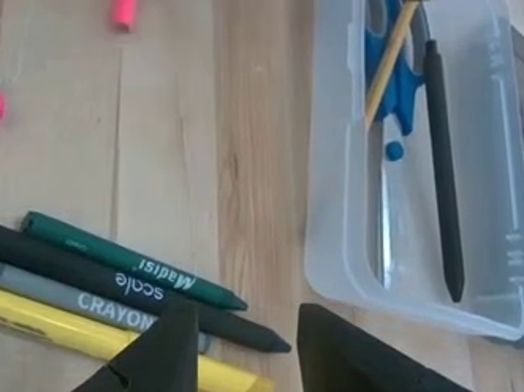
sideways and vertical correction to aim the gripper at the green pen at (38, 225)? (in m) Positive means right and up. (-0.060, +0.004)
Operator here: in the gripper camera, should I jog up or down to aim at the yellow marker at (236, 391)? down
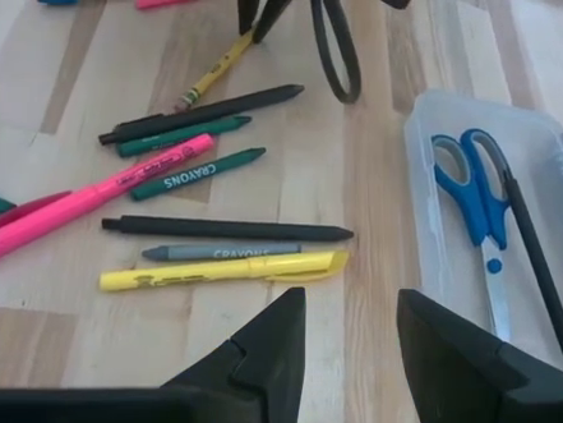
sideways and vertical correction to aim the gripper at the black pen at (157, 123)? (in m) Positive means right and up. (-0.107, +0.030)
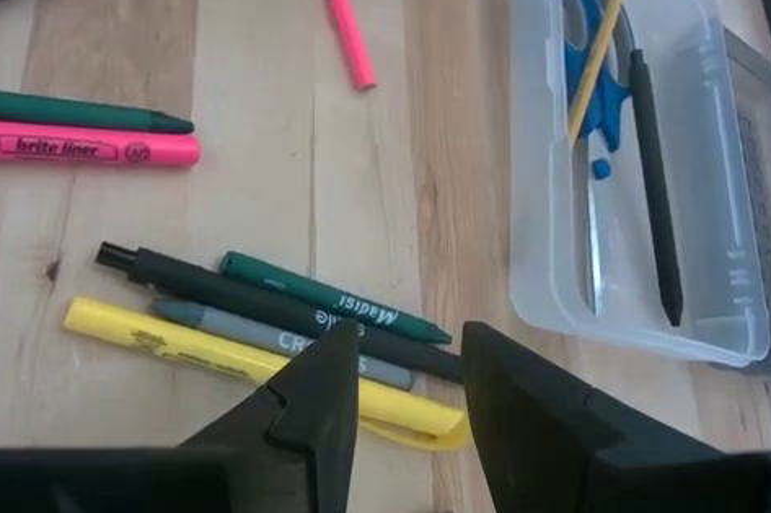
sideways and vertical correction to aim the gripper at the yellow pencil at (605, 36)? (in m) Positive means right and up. (+0.111, +0.063)
